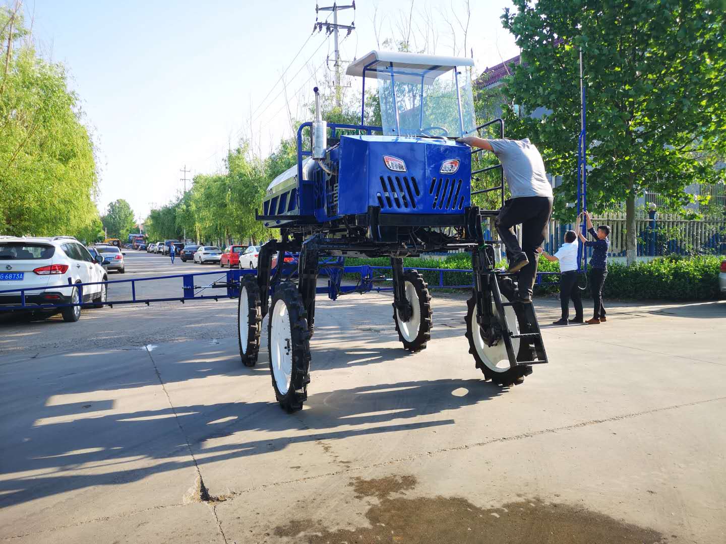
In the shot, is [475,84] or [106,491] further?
[475,84]

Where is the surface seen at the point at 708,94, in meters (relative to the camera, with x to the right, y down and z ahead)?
(8.01, -4.10, 13.14)

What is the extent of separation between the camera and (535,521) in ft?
10.7

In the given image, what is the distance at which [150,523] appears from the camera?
3.30 metres

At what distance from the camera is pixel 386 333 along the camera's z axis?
392 inches

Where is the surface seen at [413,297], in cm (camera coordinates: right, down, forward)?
(72, 37, 817)

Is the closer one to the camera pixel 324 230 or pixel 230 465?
pixel 230 465

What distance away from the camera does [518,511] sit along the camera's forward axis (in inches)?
133

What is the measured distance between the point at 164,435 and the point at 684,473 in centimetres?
399

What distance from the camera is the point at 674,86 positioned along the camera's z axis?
1318cm

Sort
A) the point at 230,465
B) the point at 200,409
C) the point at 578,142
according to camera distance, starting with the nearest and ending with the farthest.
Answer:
the point at 230,465
the point at 200,409
the point at 578,142

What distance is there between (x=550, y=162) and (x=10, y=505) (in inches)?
567

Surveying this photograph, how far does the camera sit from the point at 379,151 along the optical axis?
17.2ft

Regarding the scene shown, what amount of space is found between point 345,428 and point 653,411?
279cm

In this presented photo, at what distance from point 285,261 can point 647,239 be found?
55.0 feet

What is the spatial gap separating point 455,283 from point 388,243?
12.3 m

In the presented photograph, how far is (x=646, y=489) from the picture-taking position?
11.9 ft

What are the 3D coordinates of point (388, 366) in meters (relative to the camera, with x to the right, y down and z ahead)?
(0.33, 1.21, 7.25)

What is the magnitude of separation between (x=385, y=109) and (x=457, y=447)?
134 inches

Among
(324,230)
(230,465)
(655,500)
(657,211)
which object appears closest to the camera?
(655,500)

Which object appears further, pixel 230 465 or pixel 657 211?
pixel 657 211

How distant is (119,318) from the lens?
13.1m

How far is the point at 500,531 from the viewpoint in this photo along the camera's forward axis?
3.17 meters
